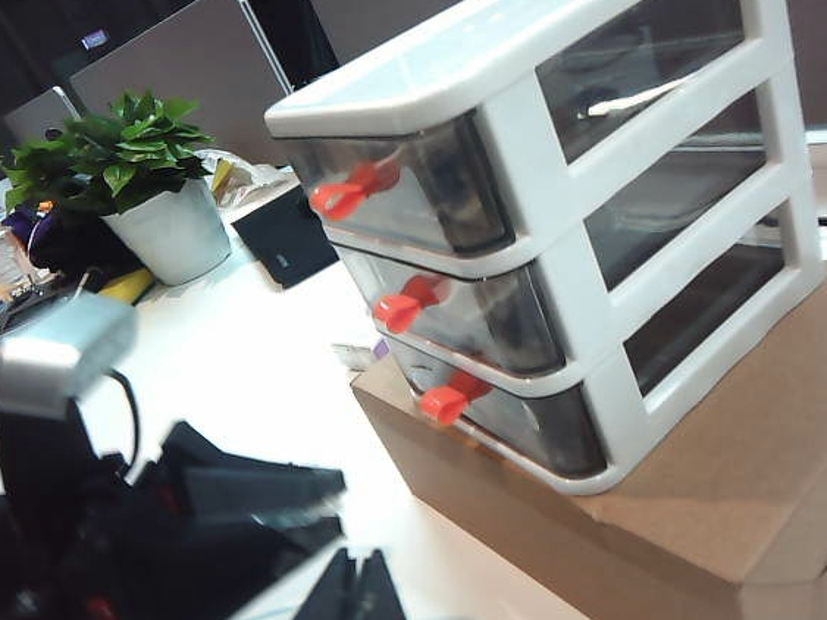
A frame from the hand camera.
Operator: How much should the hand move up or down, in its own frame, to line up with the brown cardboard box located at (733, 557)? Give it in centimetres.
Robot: down by 8.8 centimetres
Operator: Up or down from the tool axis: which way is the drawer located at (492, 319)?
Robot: down
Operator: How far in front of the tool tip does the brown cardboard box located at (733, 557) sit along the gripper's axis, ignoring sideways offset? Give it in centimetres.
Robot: ~7.6 centimetres
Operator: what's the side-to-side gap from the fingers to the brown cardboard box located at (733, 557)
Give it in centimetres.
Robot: right by 10.2 centimetres
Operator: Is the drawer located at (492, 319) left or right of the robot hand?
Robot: right
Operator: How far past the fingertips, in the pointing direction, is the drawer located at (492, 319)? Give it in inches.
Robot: ~5.1 inches
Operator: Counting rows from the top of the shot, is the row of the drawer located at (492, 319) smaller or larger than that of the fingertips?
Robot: smaller
